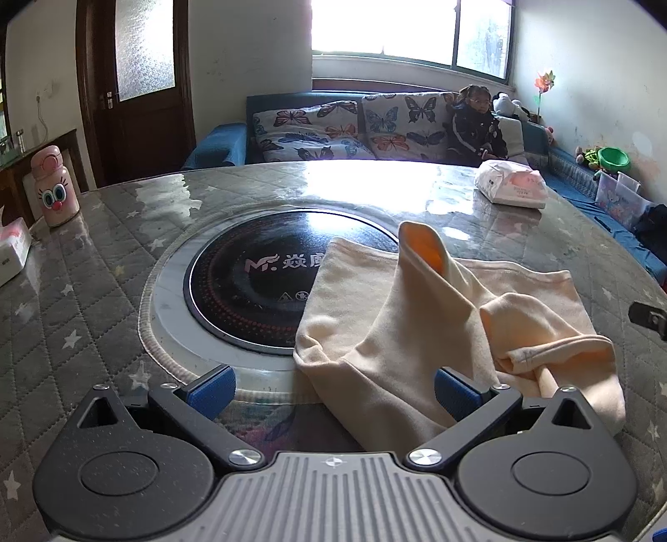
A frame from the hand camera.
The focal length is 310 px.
Q: What's the camera's distance to the spot at <236, 232>, in mm?
A: 360
Q: Which has the larger depth value, the spot at <112, 221> or the spot at <191, 343>?
A: spot at <112, 221>
Q: How far away from the viewer does the spot at <437, 158> sit, in mm?
A: 1733
Q: I want to know how far the spot at <312, 96> is from the camera. (in mm)
A: 1609
Q: distance from the spot at <236, 232> to the spot at <112, 221>, in mm?
A: 244
Q: 1000 mm: is the spot at <537, 94> farther than that from the camera? True or false?
A: True.
Q: What's the straight distance from the spot at <312, 96> over to the spot at <191, 343>, in mm?
A: 1845
